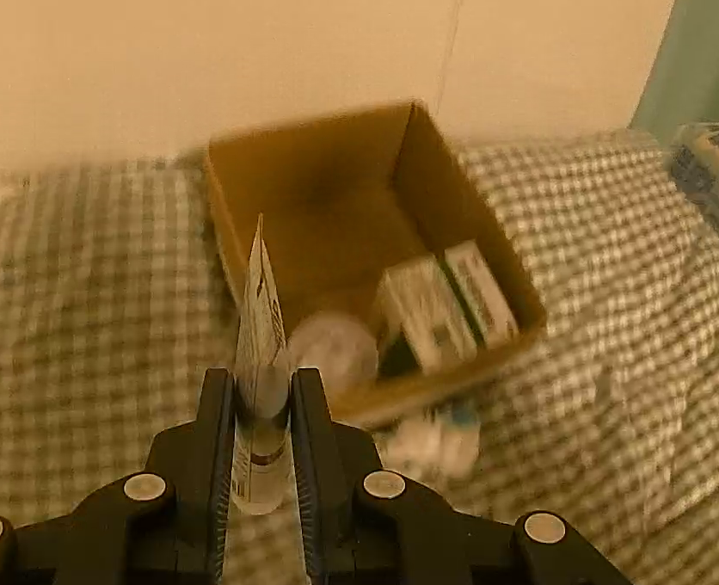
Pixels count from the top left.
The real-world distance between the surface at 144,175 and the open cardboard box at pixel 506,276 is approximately 31.5 cm.
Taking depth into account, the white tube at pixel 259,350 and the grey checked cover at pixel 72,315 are 31.1 cm apart.
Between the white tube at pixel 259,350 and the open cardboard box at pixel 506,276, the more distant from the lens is the open cardboard box.
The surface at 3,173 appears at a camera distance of 41.9 cm.
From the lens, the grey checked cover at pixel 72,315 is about 35.1 cm away.
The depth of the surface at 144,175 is 43.2 cm.
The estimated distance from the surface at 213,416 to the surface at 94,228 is 34.4 cm.
